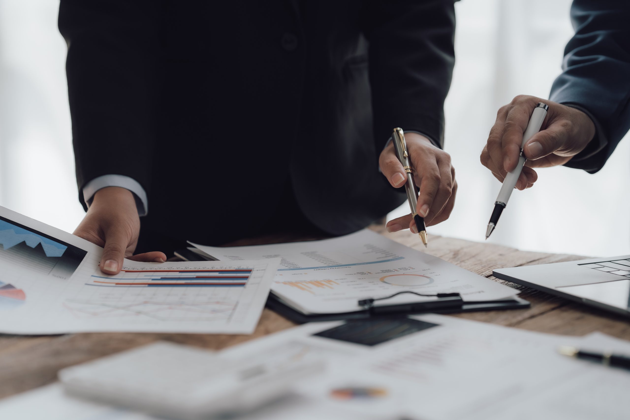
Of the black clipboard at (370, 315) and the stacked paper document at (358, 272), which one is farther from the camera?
It's the stacked paper document.
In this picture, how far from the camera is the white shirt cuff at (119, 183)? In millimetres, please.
The white shirt cuff at (119, 183) sits about 731mm away.
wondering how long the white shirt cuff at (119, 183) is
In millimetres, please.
It's 71mm long.
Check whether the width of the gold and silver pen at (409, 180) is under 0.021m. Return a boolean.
true
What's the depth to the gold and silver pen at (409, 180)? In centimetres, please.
The camera is 71.1cm from the gold and silver pen at (409, 180).
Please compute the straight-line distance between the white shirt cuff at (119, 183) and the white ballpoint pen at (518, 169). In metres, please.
Roughly 0.442m in a straight line.
